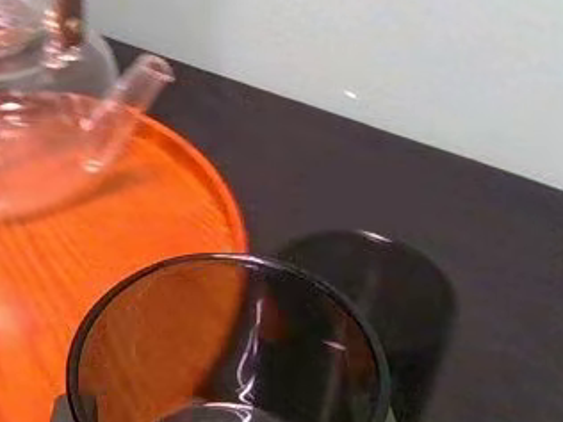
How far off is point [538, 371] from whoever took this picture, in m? 0.306 m
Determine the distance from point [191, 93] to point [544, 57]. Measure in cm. 22.9 cm
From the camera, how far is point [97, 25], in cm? 59.1 cm
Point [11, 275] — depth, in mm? 312 mm
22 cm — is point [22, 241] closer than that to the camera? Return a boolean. false
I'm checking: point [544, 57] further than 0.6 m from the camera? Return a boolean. false
